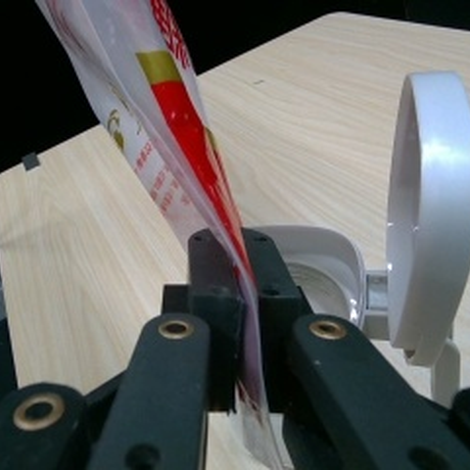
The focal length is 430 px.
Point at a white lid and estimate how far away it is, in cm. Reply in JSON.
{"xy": [435, 188], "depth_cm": 9.5}
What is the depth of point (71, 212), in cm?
46.0
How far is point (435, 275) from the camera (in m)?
0.100
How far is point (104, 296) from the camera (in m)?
0.351
